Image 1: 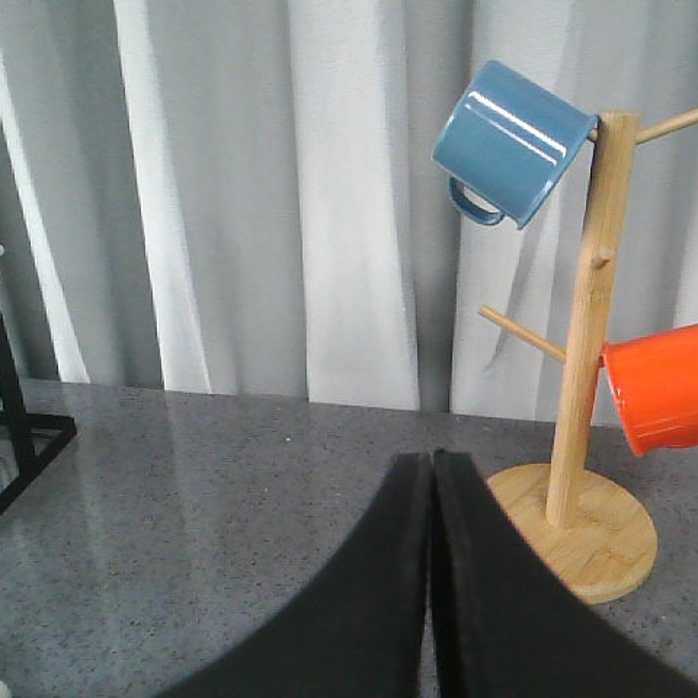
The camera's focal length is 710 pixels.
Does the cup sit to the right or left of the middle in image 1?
right
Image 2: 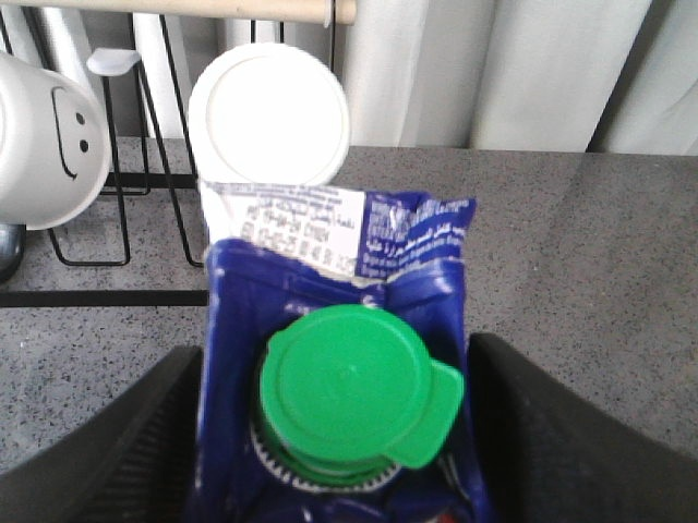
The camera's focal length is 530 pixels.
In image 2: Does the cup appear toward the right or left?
left
